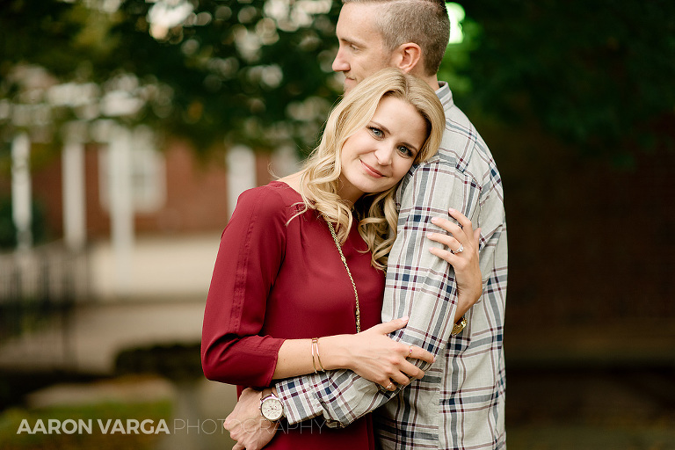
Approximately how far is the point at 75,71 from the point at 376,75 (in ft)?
18.1

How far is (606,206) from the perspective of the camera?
8.55m

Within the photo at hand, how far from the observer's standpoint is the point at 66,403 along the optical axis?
6465mm

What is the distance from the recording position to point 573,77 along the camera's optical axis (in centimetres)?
521

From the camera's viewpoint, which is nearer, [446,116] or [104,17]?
[446,116]

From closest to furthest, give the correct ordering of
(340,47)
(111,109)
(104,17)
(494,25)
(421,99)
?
1. (421,99)
2. (340,47)
3. (494,25)
4. (104,17)
5. (111,109)

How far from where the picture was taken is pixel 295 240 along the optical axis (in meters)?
1.96

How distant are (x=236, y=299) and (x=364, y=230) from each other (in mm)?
480

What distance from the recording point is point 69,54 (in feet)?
20.7

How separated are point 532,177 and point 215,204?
15.8m

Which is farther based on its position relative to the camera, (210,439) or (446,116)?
(210,439)

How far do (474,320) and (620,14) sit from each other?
10.6 ft

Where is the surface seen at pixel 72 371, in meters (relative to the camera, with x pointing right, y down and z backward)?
(-3.07, 1.70, -7.95)

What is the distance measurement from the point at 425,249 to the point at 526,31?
3.41 metres

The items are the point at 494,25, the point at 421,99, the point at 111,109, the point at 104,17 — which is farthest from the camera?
the point at 111,109

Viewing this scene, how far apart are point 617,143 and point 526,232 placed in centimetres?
317

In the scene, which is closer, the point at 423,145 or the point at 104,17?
the point at 423,145

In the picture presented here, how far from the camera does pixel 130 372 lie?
6.70 meters

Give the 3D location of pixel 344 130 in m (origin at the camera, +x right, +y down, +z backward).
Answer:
(0.02, -0.29, -2.08)

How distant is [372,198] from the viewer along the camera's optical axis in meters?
2.21

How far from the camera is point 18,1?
4883 millimetres

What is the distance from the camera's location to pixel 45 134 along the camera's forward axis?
7.96m

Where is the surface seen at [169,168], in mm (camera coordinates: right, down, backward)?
(-5658, -1906, -23062)
